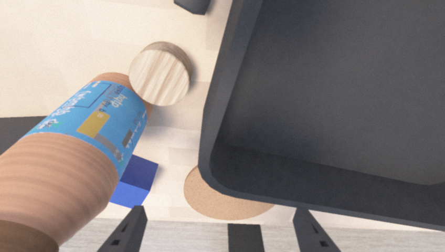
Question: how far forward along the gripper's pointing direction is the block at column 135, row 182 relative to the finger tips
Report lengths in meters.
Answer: Around 0.056 meters

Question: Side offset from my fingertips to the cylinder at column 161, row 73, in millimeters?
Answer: Left 36 millimeters

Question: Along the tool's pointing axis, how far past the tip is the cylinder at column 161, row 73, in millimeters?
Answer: Around 61 millimeters

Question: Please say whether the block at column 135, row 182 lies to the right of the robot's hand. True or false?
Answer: False

